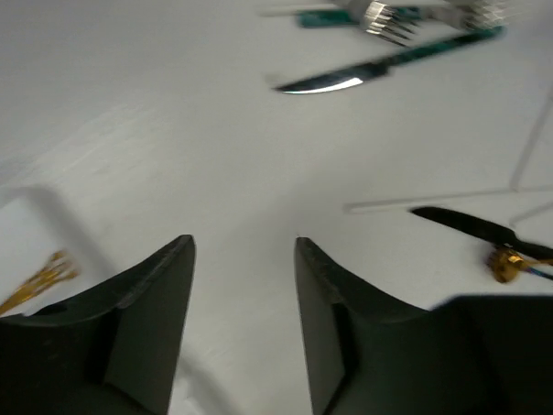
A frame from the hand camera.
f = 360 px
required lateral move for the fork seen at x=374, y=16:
right
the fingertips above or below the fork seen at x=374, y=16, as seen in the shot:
below
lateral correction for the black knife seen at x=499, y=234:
right
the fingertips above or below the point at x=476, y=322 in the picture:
above
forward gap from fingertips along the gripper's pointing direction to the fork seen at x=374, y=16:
10.0 in
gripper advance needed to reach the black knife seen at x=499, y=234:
4.8 in
